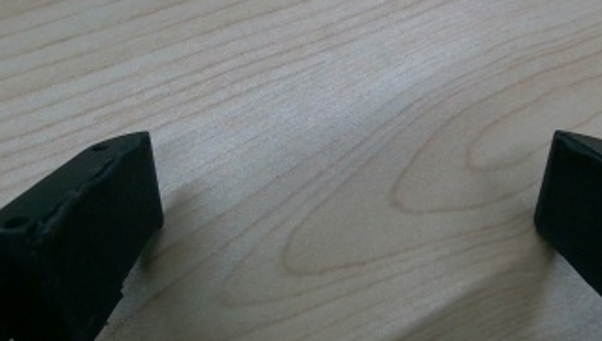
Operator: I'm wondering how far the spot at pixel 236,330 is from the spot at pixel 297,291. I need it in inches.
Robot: 0.6
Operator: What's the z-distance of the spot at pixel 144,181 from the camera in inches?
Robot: 3.2
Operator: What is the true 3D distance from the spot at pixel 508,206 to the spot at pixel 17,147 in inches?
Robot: 4.8
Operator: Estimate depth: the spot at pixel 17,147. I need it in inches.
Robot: 4.2
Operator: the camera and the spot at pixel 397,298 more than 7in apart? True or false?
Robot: false
